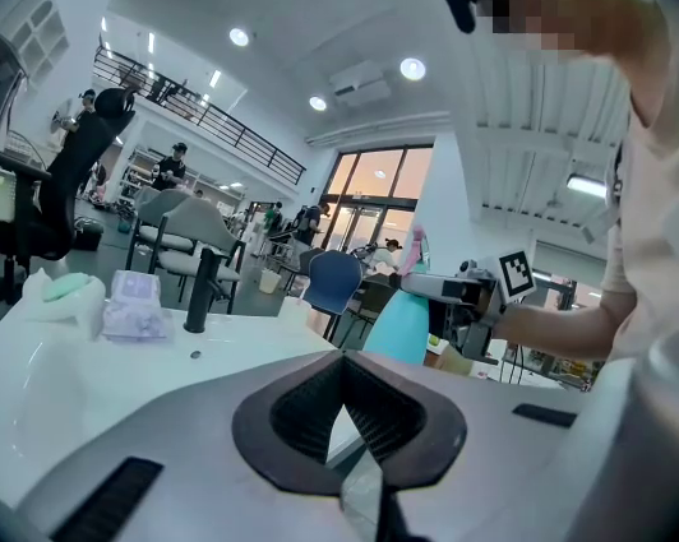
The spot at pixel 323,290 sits 153 cm from the camera.
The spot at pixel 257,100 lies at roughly 448 cm from the camera.
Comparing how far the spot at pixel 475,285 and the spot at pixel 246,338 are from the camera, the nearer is the spot at pixel 475,285.
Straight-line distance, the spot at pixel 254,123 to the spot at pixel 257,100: 82 cm.
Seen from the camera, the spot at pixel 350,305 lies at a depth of 172 cm.
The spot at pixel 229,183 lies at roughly 592 cm from the camera.
